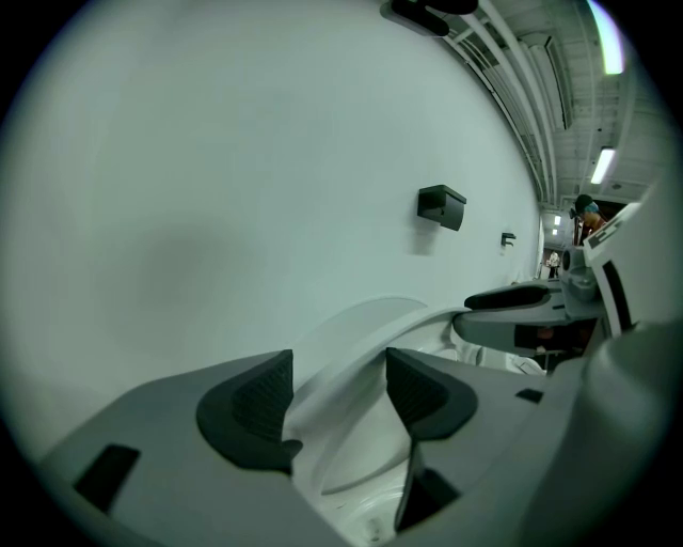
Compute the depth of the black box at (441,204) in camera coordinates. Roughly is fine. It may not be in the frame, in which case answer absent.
Approximately 446 millimetres.
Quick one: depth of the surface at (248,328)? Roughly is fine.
Approximately 381 millimetres.
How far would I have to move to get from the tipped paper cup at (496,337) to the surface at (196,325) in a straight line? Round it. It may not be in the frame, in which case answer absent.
absent
